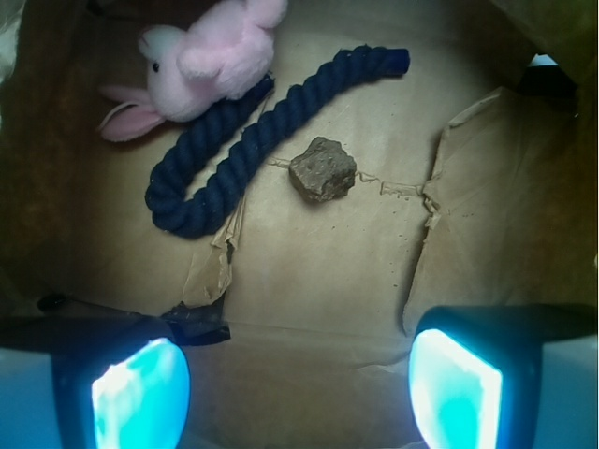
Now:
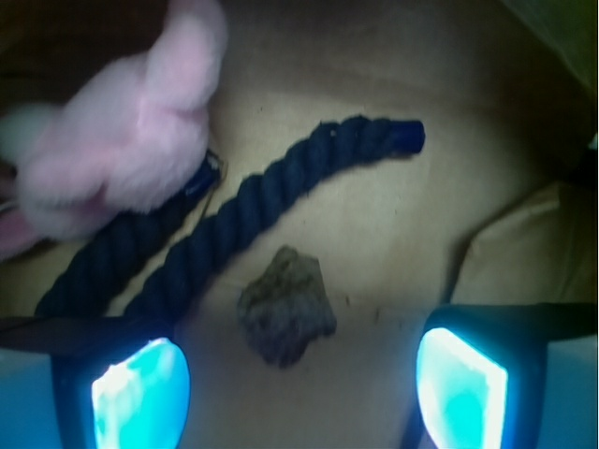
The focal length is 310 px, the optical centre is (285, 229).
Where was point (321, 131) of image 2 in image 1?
[341, 54]
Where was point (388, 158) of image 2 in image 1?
[386, 77]
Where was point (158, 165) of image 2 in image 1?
[252, 58]
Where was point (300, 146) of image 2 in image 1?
[327, 65]
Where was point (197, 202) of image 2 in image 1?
[258, 105]
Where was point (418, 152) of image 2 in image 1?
[406, 70]
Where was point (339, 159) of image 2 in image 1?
[353, 72]
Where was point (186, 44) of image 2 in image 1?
out of view
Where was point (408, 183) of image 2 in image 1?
[400, 95]
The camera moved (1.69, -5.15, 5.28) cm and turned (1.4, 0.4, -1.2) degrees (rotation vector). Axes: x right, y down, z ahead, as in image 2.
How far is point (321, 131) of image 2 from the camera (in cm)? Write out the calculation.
Match in image 1: (341, 54)
Lens distortion: small
Without the rotation = (341, 54) rotated by (-1.4, -0.4, 1.2) degrees = (342, 65)
Disparity in y = 65 - 131 = -66 px
Pixels from centre = 65 - 229 = -164 px
Depth = (focal length × move down - pixels from centre × move ahead) / disparity = (310 × (-5.15) - (-164) × 5.28) / (-66) = (-1596.5 - (-865.92)) / (-66) = -730.58 / (-66) = 11.1 cm
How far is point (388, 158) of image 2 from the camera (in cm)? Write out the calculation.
Match in image 1: (386, 77)
Lens distortion: small
Without the rotation = (386, 77) rotated by (-1.4, -0.4, 1.2) degrees = (386, 89)
Disparity in y = 89 - 158 = -69 px
Pixels from centre = 89 - 229 = -140 px
Depth = (focal length × move down - pixels from centre × move ahead) / disparity = (310 × (-5.15) - (-140) × 5.28) / (-69) = (-1596.5 - (-739.2)) / (-69) = -857.3 / (-69) = 12.4 cm
